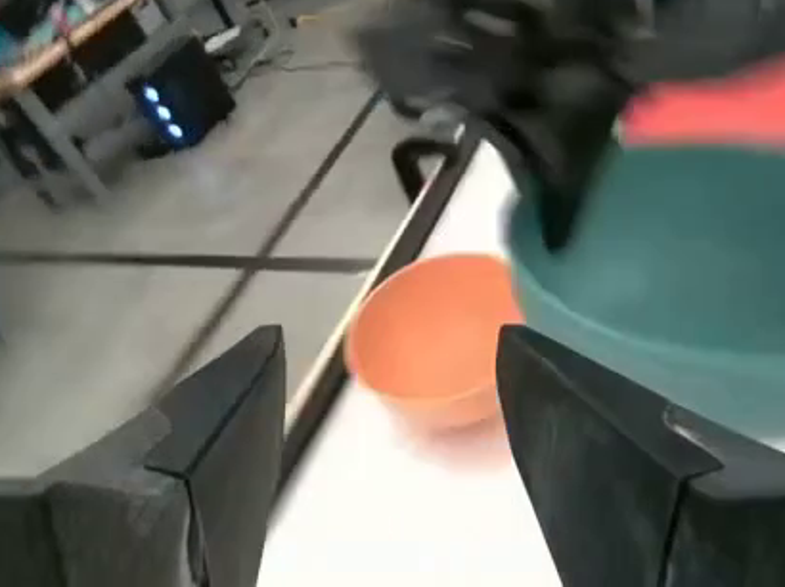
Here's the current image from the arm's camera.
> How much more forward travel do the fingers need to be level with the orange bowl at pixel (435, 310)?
roughly 38.6 cm
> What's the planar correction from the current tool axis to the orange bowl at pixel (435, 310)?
right by 7.6 cm and down by 17.7 cm
